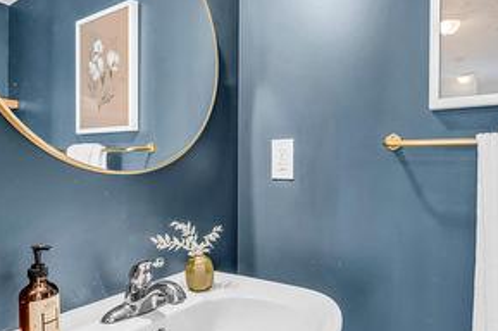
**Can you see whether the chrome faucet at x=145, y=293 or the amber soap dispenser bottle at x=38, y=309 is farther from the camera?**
The chrome faucet is deeper.

